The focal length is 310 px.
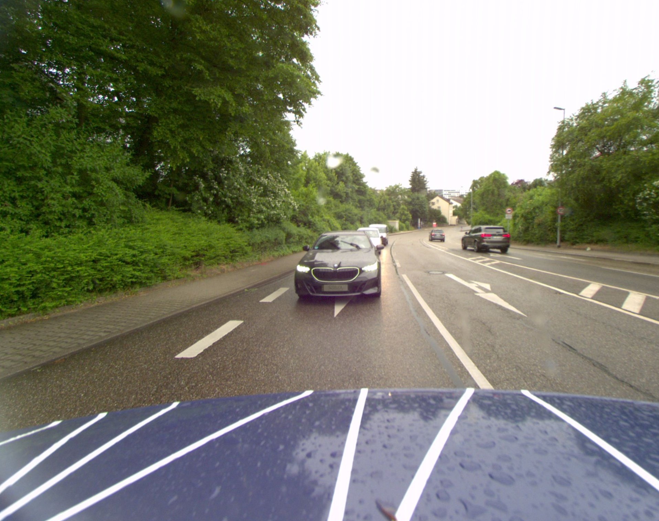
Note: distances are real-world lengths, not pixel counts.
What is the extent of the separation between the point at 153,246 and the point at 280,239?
24.5 ft

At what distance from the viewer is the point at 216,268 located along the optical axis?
35.6ft

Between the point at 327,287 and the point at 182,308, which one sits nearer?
the point at 327,287

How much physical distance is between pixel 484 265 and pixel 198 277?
10.8 m

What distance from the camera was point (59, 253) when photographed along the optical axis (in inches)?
253

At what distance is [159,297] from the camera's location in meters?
7.94

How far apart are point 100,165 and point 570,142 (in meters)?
23.7

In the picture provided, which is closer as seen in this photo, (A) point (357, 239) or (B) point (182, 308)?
(B) point (182, 308)

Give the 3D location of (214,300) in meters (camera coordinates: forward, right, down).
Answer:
(7.69, -2.58, 0.87)

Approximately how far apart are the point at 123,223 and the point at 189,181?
5572 millimetres

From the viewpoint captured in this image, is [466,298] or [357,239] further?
[357,239]

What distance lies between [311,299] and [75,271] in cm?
423

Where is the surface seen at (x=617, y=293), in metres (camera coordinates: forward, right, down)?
(6.95, 7.04, 0.84)

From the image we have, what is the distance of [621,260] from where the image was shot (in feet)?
45.3

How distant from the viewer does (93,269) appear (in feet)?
22.0

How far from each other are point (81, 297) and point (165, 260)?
5.72ft

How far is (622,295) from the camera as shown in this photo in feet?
22.2

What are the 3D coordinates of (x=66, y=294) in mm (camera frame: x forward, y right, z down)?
(6431, -4730, 579)

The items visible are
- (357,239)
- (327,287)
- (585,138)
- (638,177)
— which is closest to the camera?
(327,287)

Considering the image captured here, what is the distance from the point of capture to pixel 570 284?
27.3 ft

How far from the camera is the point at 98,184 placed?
7.07 metres

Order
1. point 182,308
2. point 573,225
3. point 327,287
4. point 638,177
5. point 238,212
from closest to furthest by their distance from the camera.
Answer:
point 327,287
point 182,308
point 238,212
point 638,177
point 573,225

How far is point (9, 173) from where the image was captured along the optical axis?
20.4 ft
